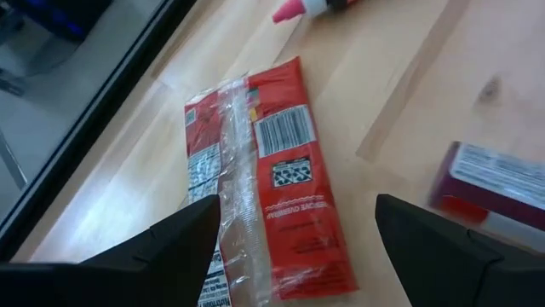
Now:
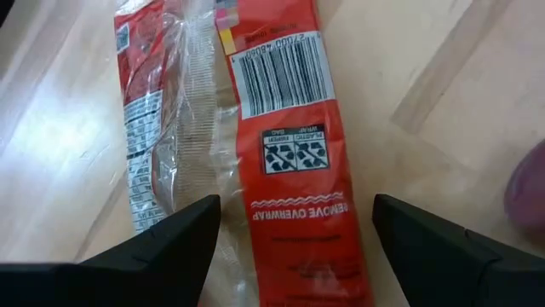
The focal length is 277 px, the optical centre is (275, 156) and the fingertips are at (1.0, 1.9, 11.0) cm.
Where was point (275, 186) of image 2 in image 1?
[279, 195]
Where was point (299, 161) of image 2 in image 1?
[294, 178]
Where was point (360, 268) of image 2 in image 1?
[339, 243]
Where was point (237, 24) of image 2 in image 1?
[258, 104]
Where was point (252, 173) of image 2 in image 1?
[266, 188]
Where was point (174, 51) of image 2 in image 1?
[224, 120]
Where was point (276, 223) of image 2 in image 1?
[281, 218]
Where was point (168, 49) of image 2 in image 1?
[220, 119]
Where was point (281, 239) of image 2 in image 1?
[284, 226]
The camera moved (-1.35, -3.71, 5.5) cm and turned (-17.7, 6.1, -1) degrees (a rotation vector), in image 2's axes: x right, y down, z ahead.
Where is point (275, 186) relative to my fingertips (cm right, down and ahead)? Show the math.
Match in image 1: (279, 195)
Lens distortion: small
Corrected for the turn = (279, 195) rotated by (17.7, -6.1, 1) degrees = (249, 108)
Parallax in y = 108 - 186 = -78 px
Pixels from centre = 108 - 156 = -48 px
Depth = (focal length · move down - pixels from centre · move ahead) / parallax = (277 · (-3.71) - (-48) · 5.5) / (-78) = (-1027.67 - (-264)) / (-78) = -763.67 / (-78) = 9.8 cm
Right of the camera = (x - centre x) · depth / focal length = (275 - 275) · 9.8 / 277 = 0.0 cm
Down from the camera = (y - centre y) · depth / focal length = (186 - 156) · 9.8 / 277 = 1.1 cm
From the fingertips = (right, down, depth) - fingertips = (0.0, 1.1, 9.8) - (1.0, 1.9, 11.0) = (-1.0, -0.8, -1.2) cm
If I closed now, would that point be between the fingertips? maybe
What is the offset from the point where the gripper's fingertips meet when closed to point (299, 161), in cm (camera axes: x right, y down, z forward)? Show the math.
Match in image 1: (294, 178)
Lens distortion: small
Corrected for the turn = (294, 178) rotated by (17.7, -6.1, 1) degrees = (265, 91)
Parallax in y = 91 - 161 = -70 px
Pixels from centre = 91 - 156 = -65 px
Depth = (focal length · move down - pixels from centre · move ahead) / parallax = (277 · (-3.71) - (-65) · 5.5) / (-70) = (-1027.67 - (-357.5)) / (-70) = -670.17 / (-70) = 9.6 cm
Right of the camera = (x - centre x) · depth / focal length = (299 - 275) · 9.6 / 277 = 0.8 cm
Down from the camera = (y - centre y) · depth / focal length = (161 - 156) · 9.6 / 277 = 0.2 cm
From the fingertips = (right, down, depth) - fingertips = (0.8, 0.2, 9.6) - (1.0, 1.9, 11.0) = (-0.2, -1.7, -1.4) cm
If I closed now, would that point be between the fingertips? no
